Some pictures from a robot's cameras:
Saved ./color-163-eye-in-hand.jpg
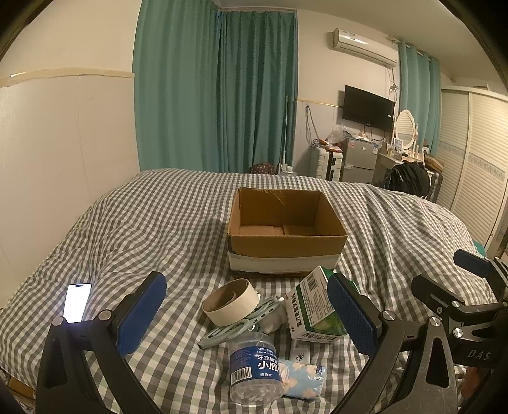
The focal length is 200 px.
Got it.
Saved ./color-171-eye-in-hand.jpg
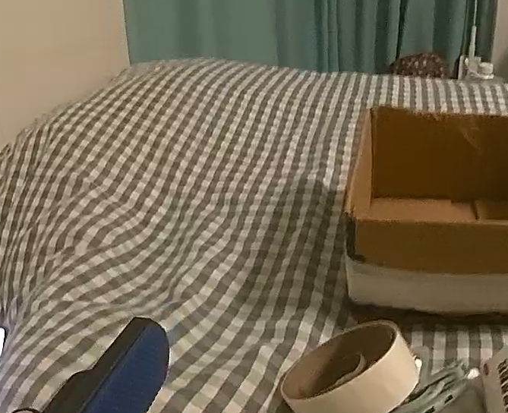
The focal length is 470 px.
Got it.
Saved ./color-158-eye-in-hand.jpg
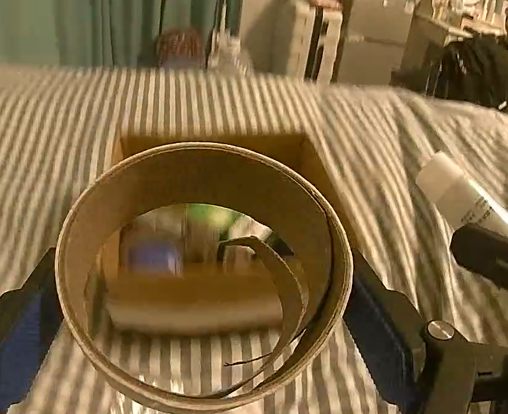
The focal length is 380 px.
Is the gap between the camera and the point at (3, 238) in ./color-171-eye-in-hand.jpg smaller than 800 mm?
yes
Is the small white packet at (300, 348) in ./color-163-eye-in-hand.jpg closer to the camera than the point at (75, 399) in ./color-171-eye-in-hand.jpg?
no
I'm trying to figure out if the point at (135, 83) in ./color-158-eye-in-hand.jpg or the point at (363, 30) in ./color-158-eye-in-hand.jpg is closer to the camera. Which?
point at (135, 83) in ./color-158-eye-in-hand.jpg
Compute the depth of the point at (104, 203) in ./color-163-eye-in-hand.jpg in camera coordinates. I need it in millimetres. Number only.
491
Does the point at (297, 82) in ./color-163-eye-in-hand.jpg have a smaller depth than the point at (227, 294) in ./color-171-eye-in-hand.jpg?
no
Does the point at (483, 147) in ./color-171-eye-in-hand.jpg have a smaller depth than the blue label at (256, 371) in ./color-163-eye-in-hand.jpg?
no
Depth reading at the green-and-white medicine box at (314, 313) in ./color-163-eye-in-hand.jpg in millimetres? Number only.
200
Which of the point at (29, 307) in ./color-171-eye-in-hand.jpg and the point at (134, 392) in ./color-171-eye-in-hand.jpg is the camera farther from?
point at (29, 307) in ./color-171-eye-in-hand.jpg
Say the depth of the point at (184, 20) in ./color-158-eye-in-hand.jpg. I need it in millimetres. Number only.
2129
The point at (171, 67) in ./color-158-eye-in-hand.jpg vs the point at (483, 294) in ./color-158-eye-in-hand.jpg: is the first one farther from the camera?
yes
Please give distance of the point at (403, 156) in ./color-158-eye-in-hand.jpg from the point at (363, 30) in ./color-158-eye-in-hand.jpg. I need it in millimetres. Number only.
1496
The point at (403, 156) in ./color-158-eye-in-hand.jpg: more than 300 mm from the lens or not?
yes
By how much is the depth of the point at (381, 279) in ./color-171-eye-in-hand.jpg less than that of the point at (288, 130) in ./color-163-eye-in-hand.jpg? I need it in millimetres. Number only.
1783
